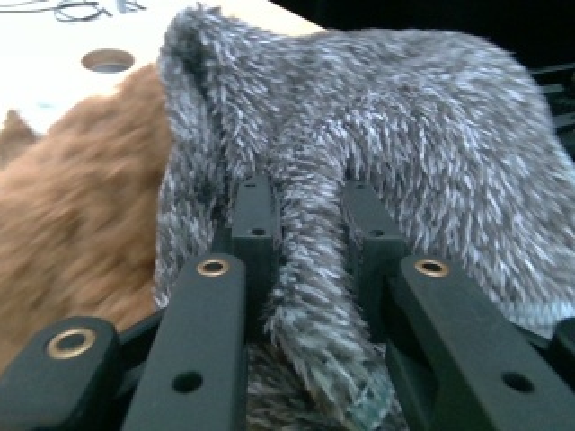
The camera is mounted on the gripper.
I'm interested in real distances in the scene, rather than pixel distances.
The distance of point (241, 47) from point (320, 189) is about 2.4 in.
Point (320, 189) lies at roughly 4.0 in from the camera.
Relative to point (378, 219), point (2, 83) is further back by 9.0 in.
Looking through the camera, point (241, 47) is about 5.1 in away.
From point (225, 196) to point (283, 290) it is 1.6 in.
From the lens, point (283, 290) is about 3.4 in away.
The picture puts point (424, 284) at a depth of 2.8 in.
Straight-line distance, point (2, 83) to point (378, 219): 14.2 in.
